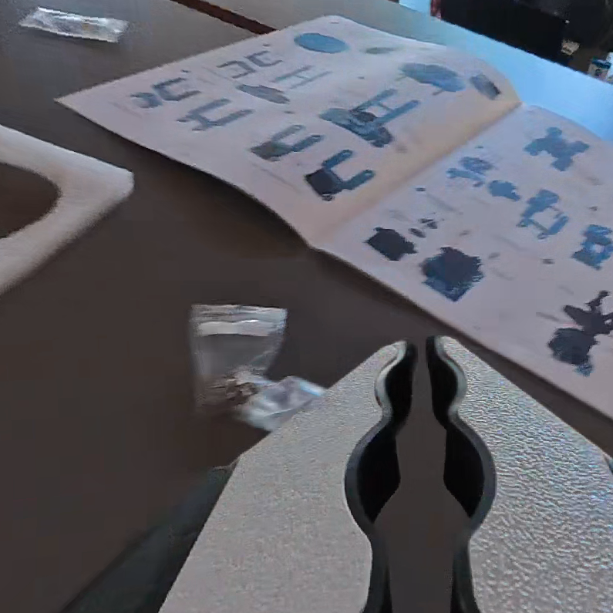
**Question:** What's the camera's distance to the spot at pixel (598, 5) in inches? Format: JSON
**Answer:** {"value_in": 68.6}

**Question:** The spot at pixel (612, 590) — depth in inches? Format: JSON
**Answer:** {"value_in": 2.5}

**Question:** camera-to-spot at pixel (55, 143) minus camera-to-spot at pixel (244, 530) in inches? Format: JSON
**Answer:** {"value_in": 13.3}

**Question:** Is the spot at pixel (459, 207) less than 30 in from the camera? Format: JSON
**Answer:** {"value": true}

**Question:** What's the range from the camera to the spot at pixel (407, 113) in inches? Format: JSON
**Answer:** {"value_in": 18.4}

**Question:** Estimate how far the spot at pixel (407, 113) lies from the spot at pixel (598, 5) in the physical scene. Give it in inches. Format: JSON
**Answer:** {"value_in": 64.5}

